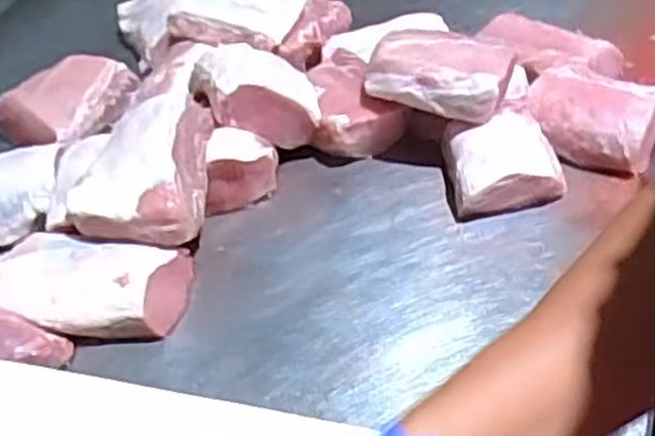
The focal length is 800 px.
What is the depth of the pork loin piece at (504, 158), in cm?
89.4
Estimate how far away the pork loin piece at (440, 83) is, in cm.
91.3
